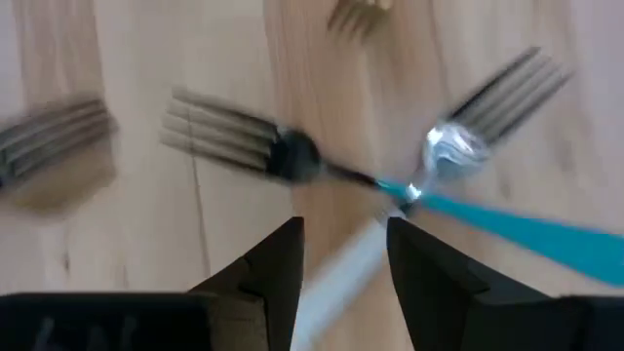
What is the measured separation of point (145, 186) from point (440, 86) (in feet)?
0.478

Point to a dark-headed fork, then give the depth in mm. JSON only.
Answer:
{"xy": [226, 136], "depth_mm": 150}

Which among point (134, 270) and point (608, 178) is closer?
point (608, 178)

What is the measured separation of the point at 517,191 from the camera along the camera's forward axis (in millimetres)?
134

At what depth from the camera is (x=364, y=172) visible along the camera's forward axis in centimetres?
14.2

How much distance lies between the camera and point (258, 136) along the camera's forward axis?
14.7 centimetres

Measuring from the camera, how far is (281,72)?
14.7 cm

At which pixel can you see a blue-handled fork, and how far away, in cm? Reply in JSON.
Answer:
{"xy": [516, 231], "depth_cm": 13.3}

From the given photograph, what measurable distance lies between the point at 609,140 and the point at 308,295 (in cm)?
14.3

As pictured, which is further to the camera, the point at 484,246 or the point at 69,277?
the point at 69,277

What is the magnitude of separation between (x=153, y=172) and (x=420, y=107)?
129mm

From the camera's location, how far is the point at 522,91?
0.134m

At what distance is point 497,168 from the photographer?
13.5 cm

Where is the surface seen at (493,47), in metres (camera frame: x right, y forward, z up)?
(0.076, 0.135, 0.056)

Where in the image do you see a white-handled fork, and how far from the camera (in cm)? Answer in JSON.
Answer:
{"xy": [335, 283], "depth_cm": 14.3}

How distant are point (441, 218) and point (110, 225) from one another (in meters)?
0.158

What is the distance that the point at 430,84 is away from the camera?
139 millimetres

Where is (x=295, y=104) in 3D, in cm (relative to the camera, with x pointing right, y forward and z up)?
(-1.0, 14.6, 3.3)

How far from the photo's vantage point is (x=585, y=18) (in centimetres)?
13.1
